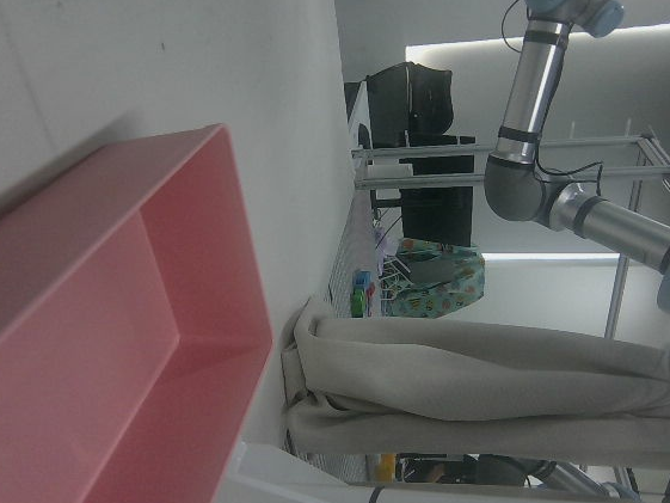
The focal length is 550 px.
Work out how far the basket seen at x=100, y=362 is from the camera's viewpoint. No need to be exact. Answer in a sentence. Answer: The basket seen at x=100, y=362 appears at a camera distance of 446mm.
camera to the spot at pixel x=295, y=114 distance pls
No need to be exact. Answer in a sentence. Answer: The spot at pixel x=295, y=114 has a depth from the camera of 1037mm.
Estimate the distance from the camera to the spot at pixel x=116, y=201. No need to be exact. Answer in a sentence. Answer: The spot at pixel x=116, y=201 is at a depth of 329mm.
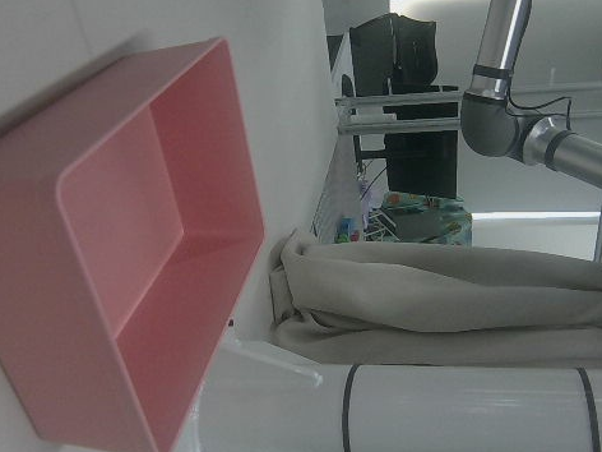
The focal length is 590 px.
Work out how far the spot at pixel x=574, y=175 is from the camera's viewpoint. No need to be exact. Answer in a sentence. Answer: The spot at pixel x=574, y=175 appears at a camera distance of 1220mm.
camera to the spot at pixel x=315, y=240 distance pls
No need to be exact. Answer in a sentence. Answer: The spot at pixel x=315, y=240 has a depth from the camera of 1242mm.
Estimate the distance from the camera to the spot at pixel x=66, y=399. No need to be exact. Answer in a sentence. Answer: The spot at pixel x=66, y=399 is at a depth of 419mm.
